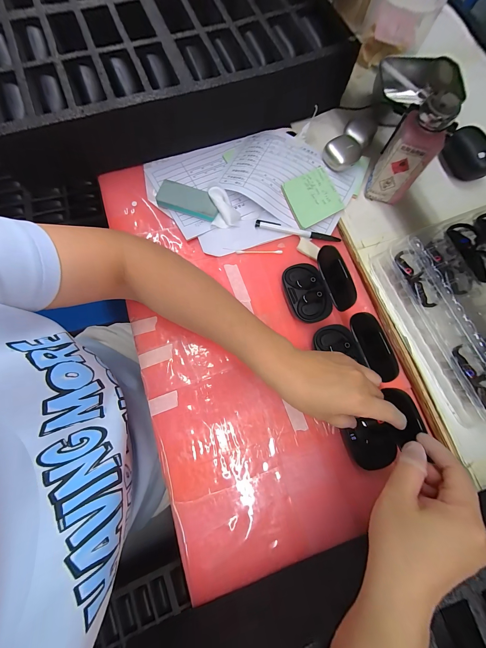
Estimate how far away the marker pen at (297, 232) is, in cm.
37.9
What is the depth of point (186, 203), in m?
0.356
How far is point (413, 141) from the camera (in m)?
0.309
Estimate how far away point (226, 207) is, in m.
0.357
